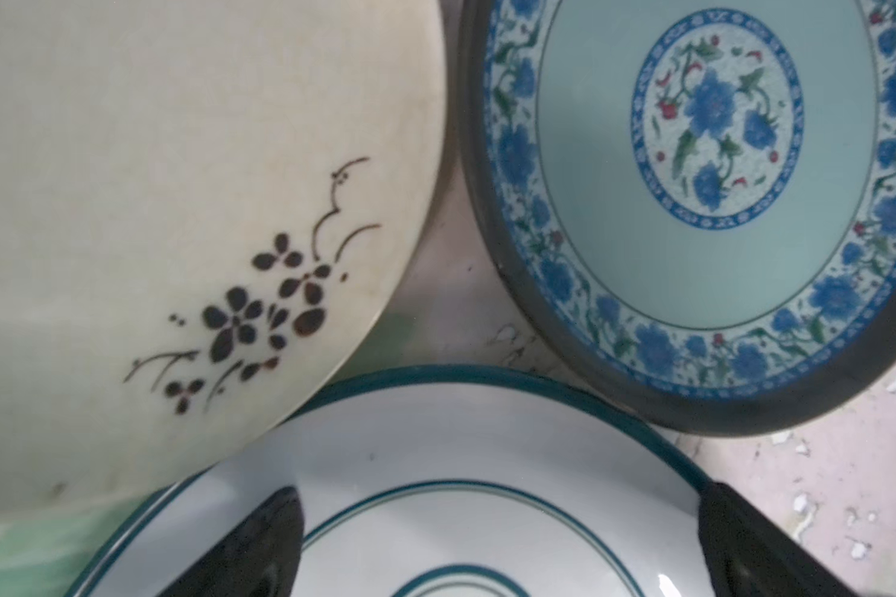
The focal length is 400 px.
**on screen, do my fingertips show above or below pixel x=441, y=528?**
above

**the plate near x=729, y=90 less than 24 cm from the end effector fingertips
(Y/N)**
Y

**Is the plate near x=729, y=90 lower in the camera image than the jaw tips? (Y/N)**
N

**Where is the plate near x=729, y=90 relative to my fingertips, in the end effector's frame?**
6.3 cm to the right, 7.7 cm up, 5.7 cm forward

